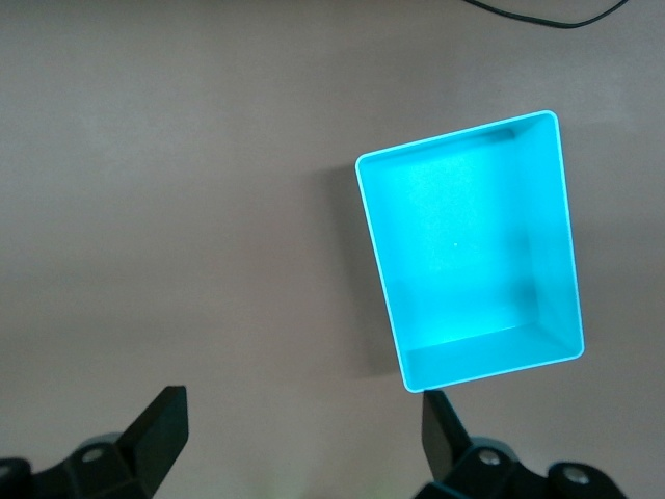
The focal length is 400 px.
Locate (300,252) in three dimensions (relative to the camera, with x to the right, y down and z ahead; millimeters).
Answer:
(-51, 2, 600)

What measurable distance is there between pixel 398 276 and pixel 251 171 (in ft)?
0.865

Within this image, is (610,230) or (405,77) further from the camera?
(610,230)

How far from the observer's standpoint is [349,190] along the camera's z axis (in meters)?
0.581

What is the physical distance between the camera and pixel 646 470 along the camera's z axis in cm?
66.5

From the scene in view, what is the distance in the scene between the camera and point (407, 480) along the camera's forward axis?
0.680m

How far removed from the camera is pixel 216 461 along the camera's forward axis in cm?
67.9

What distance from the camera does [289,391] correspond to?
0.649 metres

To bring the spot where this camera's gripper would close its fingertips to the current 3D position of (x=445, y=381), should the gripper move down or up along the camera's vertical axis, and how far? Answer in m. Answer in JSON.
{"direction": "down", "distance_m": 0.114}

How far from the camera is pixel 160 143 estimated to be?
57.1cm

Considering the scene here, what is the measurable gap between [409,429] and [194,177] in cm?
52.3

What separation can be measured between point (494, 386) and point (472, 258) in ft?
0.709

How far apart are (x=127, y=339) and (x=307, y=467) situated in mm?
365

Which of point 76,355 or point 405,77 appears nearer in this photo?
point 405,77

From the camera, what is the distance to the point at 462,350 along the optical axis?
593 mm

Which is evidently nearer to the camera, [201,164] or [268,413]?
[201,164]

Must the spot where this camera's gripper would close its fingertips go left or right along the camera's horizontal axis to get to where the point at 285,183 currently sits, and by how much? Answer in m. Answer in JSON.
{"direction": "left", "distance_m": 0.061}

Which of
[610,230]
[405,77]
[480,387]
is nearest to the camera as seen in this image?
[405,77]

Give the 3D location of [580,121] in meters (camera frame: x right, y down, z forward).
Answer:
(0.341, -0.181, 0.554)

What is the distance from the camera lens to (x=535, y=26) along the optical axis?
20.90 inches

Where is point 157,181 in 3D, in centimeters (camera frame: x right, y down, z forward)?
(-25.8, -10.1, 58.3)

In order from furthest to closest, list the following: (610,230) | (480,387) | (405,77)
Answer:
1. (480,387)
2. (610,230)
3. (405,77)

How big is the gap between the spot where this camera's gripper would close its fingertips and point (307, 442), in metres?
0.568

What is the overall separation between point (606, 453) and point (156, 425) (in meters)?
0.789

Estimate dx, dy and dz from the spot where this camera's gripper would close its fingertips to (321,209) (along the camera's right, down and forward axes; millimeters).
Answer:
(-9, -120, 423)

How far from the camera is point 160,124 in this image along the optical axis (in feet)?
1.856

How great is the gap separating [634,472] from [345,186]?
0.675 meters
